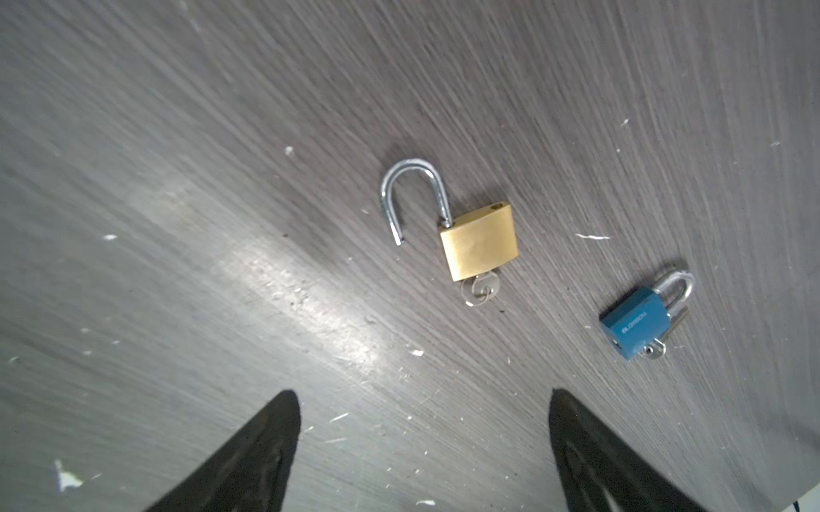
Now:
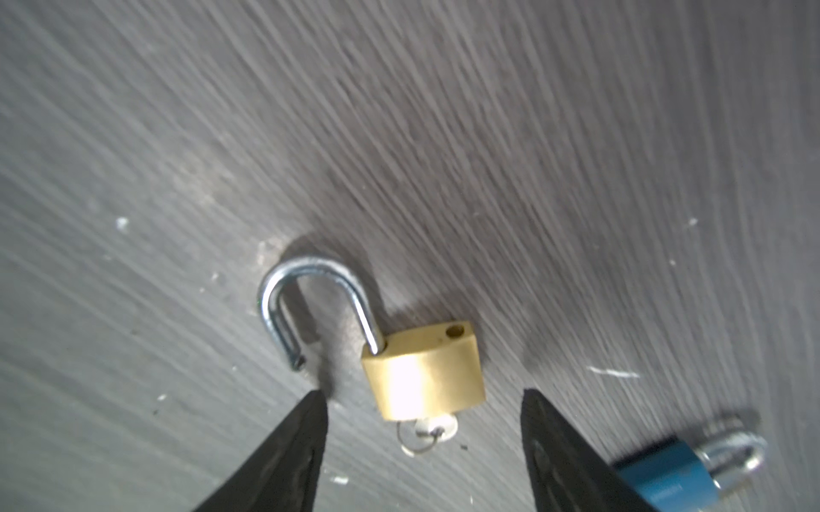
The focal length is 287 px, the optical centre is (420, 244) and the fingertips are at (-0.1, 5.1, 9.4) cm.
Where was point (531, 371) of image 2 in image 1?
[542, 241]
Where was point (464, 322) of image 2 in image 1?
[500, 202]
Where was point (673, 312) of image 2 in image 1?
[623, 186]
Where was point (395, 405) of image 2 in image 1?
[460, 266]
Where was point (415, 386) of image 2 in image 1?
[474, 246]
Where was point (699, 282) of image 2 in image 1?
[635, 163]
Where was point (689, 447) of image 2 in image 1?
[647, 288]
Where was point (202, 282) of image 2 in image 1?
[335, 190]
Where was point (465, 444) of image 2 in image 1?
[502, 309]
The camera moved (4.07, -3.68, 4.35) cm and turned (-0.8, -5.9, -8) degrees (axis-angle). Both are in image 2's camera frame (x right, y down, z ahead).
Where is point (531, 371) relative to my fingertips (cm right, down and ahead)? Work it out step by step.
In image 1: (542, 241)
Lens distortion: small
Without the rotation = (542, 241) rotated by (0.8, 5.9, 8) degrees = (578, 257)
Parallax in y = 257 − 371 = -114 px
Pixels from centre = 257 − 244 = 13 px
Depth = (focal length × move down − pixels from centre × move ahead) / parallax = (287 × (-3.68) − 13 × 4.35) / (-114) = (-1056.16 − 56.55) / (-114) = -1112.71 / (-114) = 9.8 cm
Right of the camera ≈ 3.8 cm
Down from the camera ≈ 4.1 cm
From the fingertips = (right, down, depth) − fingertips = (3.8, 4.1, 9.8) − (-0.1, 5.1, 9.4) = (3.9, -1.0, 0.4) cm
Between the fingers? maybe
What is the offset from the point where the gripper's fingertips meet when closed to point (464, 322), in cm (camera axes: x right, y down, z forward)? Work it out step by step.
In image 1: (500, 202)
Lens distortion: small, but non-square pixels can throw off triangulation
Estimated depth ≈ 8.9 cm
Right of the camera ≈ 1.4 cm
Down from the camera ≈ 2.2 cm
From the fingertips = (right, down, depth) − fingertips = (1.4, 2.2, 8.9) − (-0.1, 5.1, 9.4) = (1.5, -2.9, -0.5) cm
Between the fingers? no
